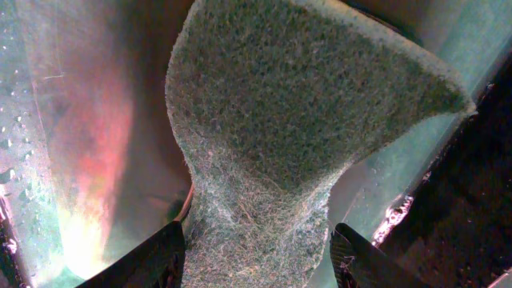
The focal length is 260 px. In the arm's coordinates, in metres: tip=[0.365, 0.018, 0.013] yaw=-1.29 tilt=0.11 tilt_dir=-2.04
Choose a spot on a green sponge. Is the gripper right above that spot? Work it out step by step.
Green sponge: pixel (281, 137)
Where the gripper would land: (254, 236)
Gap right in the image ≈ 0.007 m
Gap up in the image ≈ 0.042 m
Image right, in the arm's axes = (cos(yaw), sin(yaw)) = (cos(-1.29), sin(-1.29)) = (0.277, -0.961)
Image up, in the arm's axes = (-sin(yaw), cos(yaw)) = (0.961, 0.277)
Move = gap right * image right + gap up * image up = 0.007 * (0.277, -0.961) + 0.042 * (0.961, 0.277) = (0.042, 0.005) m
New position = tip + move = (0.365, 0.018) + (0.042, 0.005) = (0.407, 0.023) m
Length of the move = sqrt(0.042^2 + 0.005^2) = 0.042 m
Lined up (within 0.02 m)? 0.042 >= 0.02, so no
